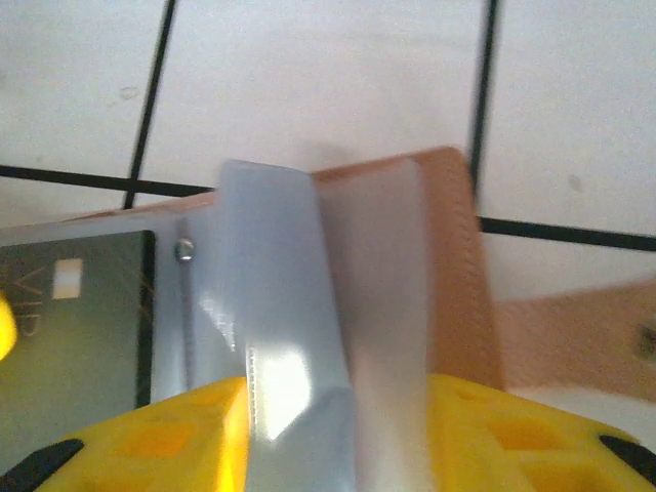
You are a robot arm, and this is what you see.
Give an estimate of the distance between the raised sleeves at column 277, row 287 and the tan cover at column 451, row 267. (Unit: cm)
Approx. 4.4 centimeters.
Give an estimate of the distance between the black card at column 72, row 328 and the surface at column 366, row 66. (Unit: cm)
Approx. 10.9 centimeters.
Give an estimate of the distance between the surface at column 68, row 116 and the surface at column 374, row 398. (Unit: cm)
Approx. 13.0 centimeters.
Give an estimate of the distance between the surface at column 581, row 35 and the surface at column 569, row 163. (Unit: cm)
Approx. 3.5 centimeters.
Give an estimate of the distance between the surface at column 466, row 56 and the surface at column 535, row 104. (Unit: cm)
Approx. 2.2 centimeters.
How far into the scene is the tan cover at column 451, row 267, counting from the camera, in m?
Approx. 0.102 meters.
